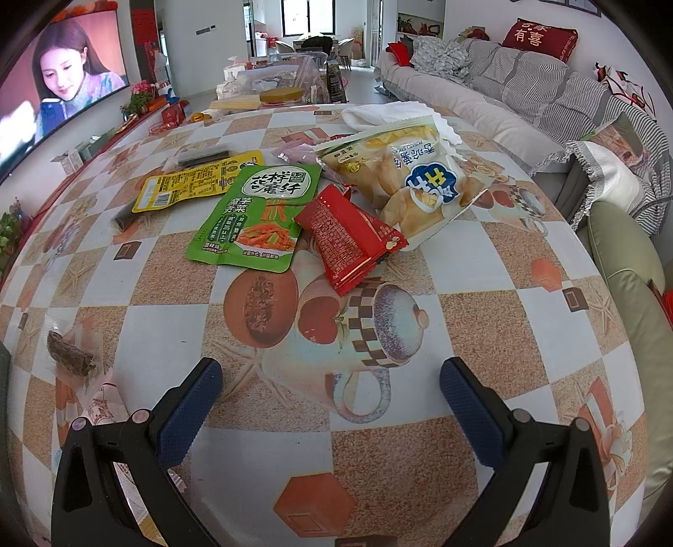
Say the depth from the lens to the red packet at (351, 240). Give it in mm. Estimated at 136 millimetres.
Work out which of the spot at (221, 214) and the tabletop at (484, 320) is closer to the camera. I'd say the tabletop at (484, 320).
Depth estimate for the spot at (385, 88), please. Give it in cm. 202.0 centimetres from the camera.
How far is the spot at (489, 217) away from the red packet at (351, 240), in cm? 13.4 centimetres
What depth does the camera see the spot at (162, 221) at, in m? I'd say 0.183 metres.
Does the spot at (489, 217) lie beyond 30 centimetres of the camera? No
